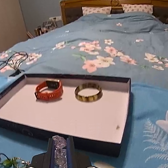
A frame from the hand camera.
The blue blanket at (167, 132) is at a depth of 9 in.
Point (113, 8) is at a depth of 77 in.
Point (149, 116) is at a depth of 10 in.
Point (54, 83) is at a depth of 14 in.
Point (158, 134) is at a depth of 9 in.
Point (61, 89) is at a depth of 14 in.
